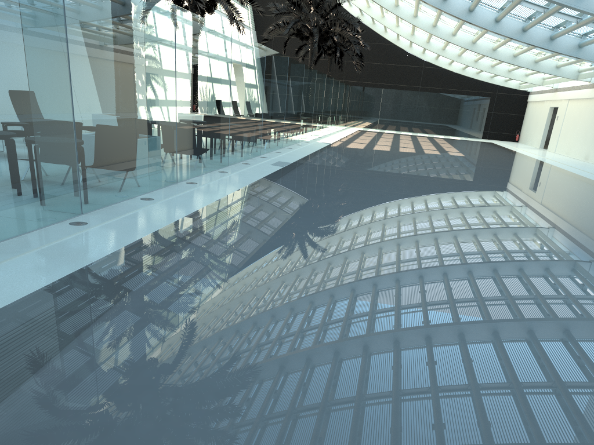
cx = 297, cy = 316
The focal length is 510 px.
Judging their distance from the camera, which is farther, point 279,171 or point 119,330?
point 279,171

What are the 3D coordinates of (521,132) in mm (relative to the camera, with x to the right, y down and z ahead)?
(15397, -12618, 34731)

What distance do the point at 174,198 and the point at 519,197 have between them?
24.1ft

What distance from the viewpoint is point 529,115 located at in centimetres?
3325

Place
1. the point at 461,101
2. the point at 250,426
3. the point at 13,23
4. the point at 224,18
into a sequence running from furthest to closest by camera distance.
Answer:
the point at 461,101 > the point at 224,18 > the point at 13,23 > the point at 250,426

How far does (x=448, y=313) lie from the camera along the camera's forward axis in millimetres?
4188

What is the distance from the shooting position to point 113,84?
20.7 ft

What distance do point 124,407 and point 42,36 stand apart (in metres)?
4.32

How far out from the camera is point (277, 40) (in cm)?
3549

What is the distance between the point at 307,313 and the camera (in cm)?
395

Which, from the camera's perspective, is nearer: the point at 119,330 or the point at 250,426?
the point at 250,426

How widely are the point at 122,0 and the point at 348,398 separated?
19.8 ft

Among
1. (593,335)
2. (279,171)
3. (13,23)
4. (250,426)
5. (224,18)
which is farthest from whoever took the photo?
(224,18)

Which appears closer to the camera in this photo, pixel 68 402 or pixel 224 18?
pixel 68 402

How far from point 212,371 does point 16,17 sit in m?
4.02

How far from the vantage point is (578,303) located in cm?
470

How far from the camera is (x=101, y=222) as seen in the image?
5.81 metres

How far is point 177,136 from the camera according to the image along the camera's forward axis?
8382 mm

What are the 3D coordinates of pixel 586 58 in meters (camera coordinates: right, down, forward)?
(9.73, -8.68, 16.98)

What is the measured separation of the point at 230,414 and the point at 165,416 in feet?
1.08

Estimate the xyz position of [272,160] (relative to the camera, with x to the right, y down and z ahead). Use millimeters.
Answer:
(-624, -4039, 13104)

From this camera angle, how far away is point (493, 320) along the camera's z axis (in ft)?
13.5

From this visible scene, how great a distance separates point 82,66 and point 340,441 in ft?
17.5
